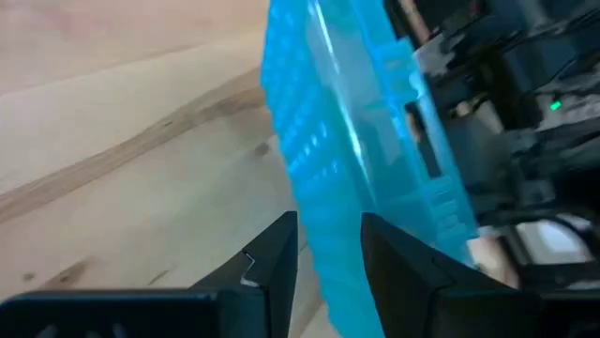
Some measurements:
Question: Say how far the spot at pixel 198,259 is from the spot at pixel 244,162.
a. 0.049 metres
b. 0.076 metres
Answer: b.

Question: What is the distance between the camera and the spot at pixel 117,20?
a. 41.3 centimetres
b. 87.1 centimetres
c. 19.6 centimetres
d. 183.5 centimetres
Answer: c.

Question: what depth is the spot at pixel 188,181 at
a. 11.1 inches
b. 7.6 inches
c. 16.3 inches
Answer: b.

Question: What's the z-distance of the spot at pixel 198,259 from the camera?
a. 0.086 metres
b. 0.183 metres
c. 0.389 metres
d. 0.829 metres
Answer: b.

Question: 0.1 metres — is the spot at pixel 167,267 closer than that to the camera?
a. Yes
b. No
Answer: b.

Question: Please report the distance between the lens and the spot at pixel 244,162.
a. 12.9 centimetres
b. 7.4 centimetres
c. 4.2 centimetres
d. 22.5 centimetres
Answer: d.

